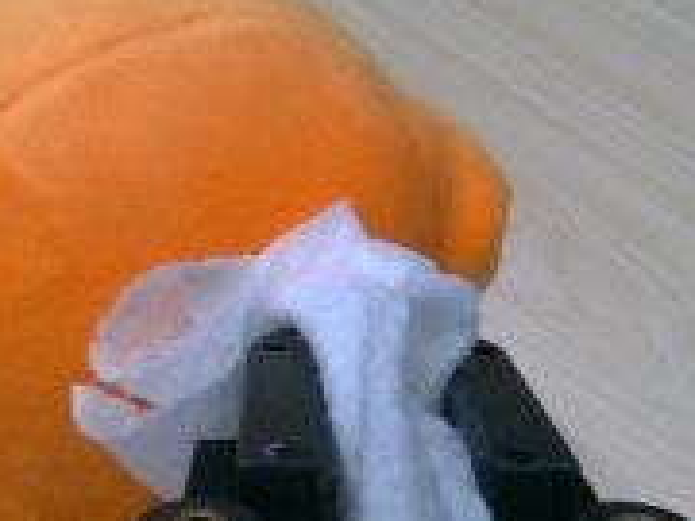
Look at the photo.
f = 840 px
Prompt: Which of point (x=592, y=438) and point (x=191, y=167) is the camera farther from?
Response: Depth comparison of point (x=592, y=438) and point (x=191, y=167): the farther is point (x=592, y=438).

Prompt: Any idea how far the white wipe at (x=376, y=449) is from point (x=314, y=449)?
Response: The white wipe at (x=376, y=449) and point (x=314, y=449) are 0.9 centimetres apart.

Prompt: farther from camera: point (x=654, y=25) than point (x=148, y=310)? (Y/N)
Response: Y

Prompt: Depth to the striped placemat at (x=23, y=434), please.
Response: I'd need a view that shows the striped placemat, and this one doesn't.

